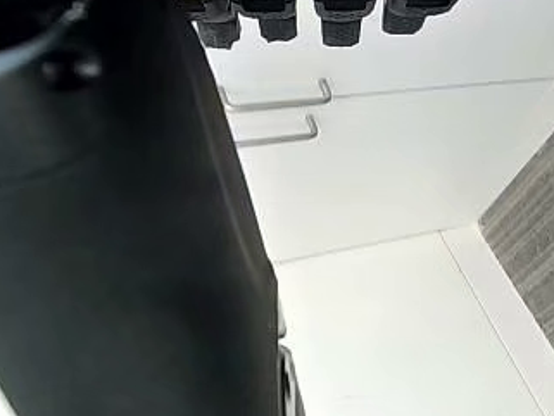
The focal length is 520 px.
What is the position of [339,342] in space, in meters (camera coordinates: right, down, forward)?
(0.104, 0.225, 0.921)

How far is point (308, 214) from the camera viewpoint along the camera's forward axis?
853mm

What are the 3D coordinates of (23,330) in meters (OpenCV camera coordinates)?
(-0.027, 0.013, 0.060)

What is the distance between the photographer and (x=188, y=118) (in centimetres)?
6.2

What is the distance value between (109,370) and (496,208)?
1091 mm

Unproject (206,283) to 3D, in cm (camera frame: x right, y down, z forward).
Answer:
(-0.9, 0.9, 6.6)

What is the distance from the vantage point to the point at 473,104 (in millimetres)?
735

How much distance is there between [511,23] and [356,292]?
54.7cm

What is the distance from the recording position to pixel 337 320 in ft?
3.09

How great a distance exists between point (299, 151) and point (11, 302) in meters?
0.65

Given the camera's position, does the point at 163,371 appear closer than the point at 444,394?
Yes

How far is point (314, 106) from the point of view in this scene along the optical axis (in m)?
0.63

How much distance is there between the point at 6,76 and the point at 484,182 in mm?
1008

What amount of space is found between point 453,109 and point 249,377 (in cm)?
72.1

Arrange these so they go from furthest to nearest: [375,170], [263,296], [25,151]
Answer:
[375,170], [263,296], [25,151]

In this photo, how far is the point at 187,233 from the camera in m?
0.06

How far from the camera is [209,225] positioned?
6.5cm

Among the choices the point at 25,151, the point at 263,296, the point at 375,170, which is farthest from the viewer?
the point at 375,170

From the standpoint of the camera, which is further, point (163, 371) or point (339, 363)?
point (339, 363)

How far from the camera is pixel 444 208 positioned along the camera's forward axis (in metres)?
1.00

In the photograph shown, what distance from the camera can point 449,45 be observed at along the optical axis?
610 mm

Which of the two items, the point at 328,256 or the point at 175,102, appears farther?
the point at 328,256

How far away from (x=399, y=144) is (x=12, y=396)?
73.5 centimetres
